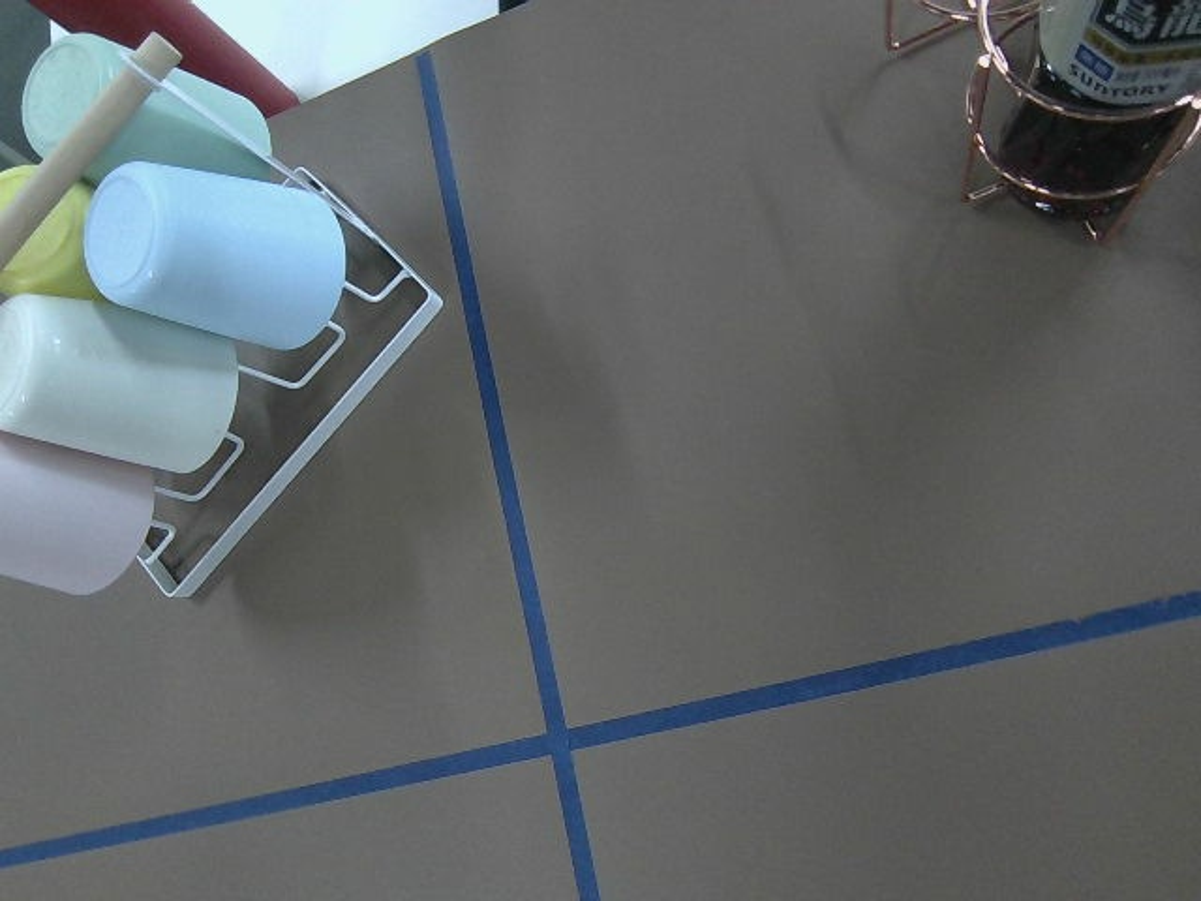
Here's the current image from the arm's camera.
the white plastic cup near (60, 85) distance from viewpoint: 36.5 centimeters
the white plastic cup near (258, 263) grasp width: 6.4 centimeters
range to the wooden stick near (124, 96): 34.3 centimeters
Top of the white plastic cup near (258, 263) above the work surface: 16.0 centimeters
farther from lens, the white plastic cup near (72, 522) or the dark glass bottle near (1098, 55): the white plastic cup
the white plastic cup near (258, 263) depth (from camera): 36.7 centimeters
